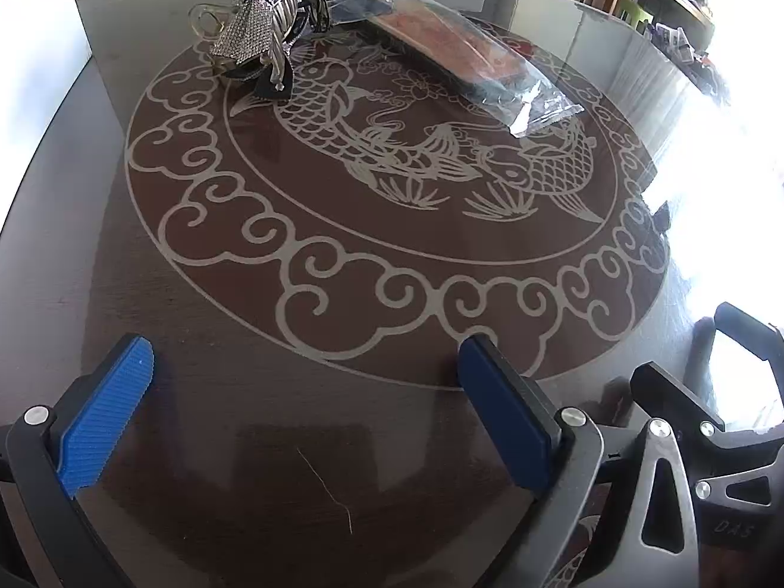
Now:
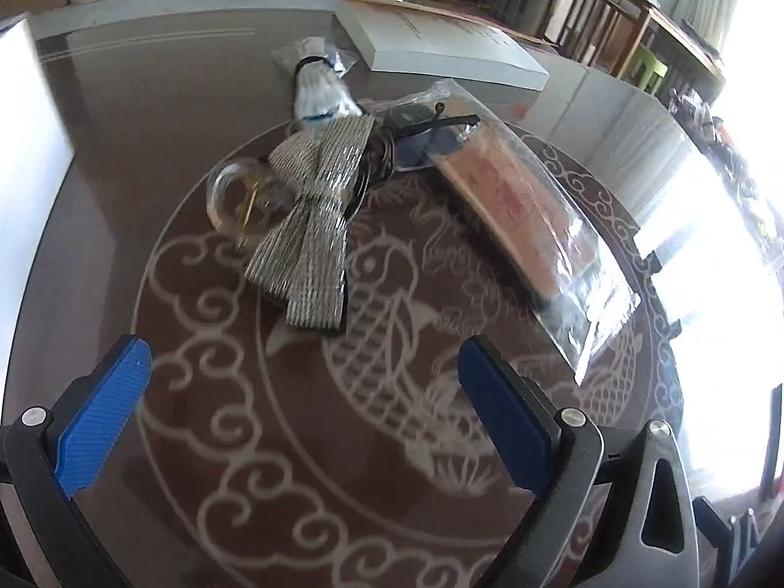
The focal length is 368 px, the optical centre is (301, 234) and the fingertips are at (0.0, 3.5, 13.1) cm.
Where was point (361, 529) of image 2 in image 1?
[309, 229]
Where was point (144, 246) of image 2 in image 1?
[144, 81]
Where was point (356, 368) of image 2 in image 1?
[300, 119]
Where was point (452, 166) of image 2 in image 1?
[382, 19]
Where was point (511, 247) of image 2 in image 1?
[432, 55]
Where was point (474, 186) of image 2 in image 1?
[400, 27]
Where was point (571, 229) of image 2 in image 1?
[493, 50]
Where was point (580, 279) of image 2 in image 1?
[506, 79]
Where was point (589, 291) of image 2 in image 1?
[517, 87]
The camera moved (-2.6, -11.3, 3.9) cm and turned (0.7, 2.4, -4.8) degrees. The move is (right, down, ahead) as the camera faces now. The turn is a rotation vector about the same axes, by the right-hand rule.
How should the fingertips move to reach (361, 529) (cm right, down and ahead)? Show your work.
Match in image 1: (309, 229)
Lens distortion: too large to triangulate
Depth ~ 10.5 cm
Right of the camera ~ 2.3 cm
Down from the camera ~ 11.2 cm
Offset = (right, down, depth) - fingertips = (2.3, 11.2, 10.5) - (0.0, 3.5, 13.1) = (2.3, 7.7, -2.6) cm
Would the fingertips close on that exact spot? no
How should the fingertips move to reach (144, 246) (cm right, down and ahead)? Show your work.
Match in image 1: (144, 81)
Lens distortion: too large to triangulate
Depth ~ 17.0 cm
Right of the camera ~ -7.8 cm
Down from the camera ~ 0.6 cm
Offset = (right, down, depth) - fingertips = (-7.8, 0.6, 17.0) - (0.0, 3.5, 13.1) = (-7.8, -2.9, 3.9) cm
Would the fingertips close on that exact spot? no
